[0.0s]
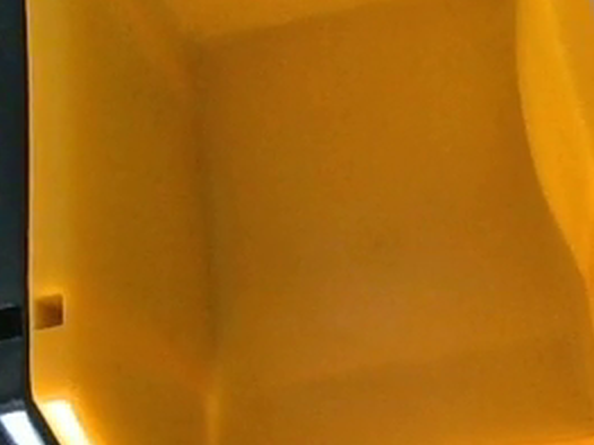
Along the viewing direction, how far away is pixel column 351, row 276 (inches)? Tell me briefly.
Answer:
9.8 in, roughly.
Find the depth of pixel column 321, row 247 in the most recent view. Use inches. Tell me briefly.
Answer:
I'd say 10.0 in.
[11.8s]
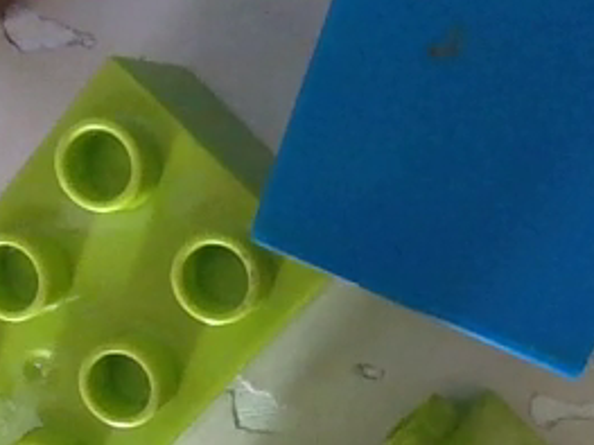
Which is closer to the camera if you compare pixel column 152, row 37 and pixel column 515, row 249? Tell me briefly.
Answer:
Closer: pixel column 515, row 249
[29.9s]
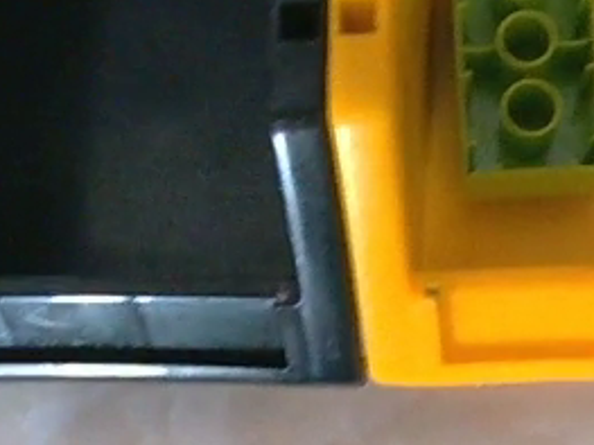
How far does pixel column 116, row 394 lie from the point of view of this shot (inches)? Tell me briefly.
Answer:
The camera is 8.9 in from pixel column 116, row 394.
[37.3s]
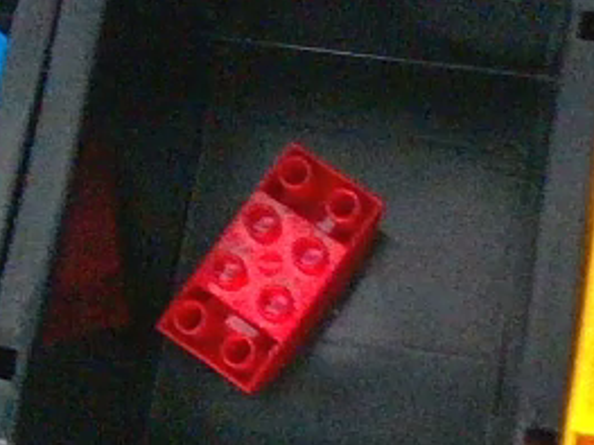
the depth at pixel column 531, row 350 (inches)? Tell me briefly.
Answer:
It's about 6.8 in away.
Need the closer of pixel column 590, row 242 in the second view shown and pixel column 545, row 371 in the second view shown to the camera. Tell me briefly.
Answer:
That's pixel column 590, row 242 in the second view shown.
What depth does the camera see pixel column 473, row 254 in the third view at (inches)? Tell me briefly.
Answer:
Estimated at 8.3 in.
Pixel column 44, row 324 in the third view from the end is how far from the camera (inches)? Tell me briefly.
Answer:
Maybe 4.0 in.
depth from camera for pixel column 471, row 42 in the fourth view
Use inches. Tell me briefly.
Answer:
10.1 in, roughly.
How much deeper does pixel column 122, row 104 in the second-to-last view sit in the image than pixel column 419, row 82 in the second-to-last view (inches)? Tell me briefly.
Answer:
Approximately 2.2 in.
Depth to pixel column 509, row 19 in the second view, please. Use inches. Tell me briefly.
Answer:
Close to 2.9 in.
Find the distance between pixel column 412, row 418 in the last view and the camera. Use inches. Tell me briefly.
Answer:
Its depth is about 9.7 in.
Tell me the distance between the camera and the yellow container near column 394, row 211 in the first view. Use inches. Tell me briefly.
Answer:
I'd say 10.0 in.
